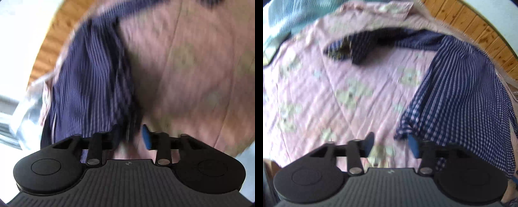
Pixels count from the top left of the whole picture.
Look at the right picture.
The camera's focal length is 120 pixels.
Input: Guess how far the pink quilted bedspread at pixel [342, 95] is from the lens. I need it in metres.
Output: Close to 0.222 m.
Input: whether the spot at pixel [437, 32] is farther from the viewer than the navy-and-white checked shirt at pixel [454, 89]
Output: Yes.
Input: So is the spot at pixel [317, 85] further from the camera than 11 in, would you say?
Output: No.
